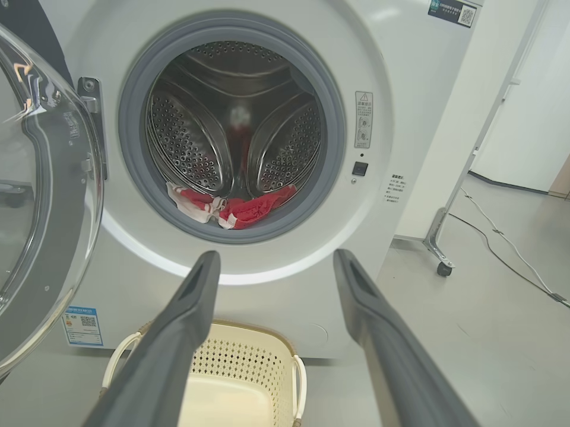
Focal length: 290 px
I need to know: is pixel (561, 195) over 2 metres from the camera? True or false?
true
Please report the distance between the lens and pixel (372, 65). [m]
0.37 metres
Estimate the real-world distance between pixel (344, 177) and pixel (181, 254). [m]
0.28 metres
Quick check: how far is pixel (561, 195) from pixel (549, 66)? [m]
1.21 metres
